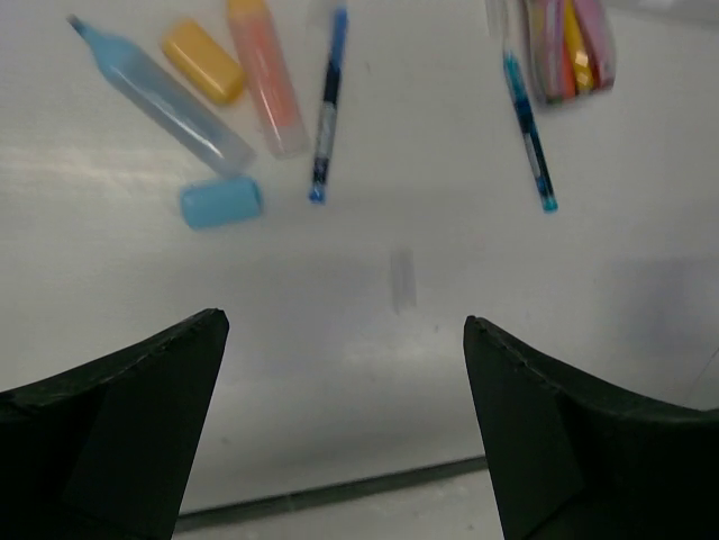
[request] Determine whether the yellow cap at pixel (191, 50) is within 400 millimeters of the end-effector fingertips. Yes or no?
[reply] yes
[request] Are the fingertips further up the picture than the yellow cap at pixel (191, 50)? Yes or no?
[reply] no
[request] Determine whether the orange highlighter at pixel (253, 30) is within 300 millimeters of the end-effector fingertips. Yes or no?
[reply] yes
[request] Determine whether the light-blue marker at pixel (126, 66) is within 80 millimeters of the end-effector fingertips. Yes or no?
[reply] no
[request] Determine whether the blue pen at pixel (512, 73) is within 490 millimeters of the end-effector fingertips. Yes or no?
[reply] yes
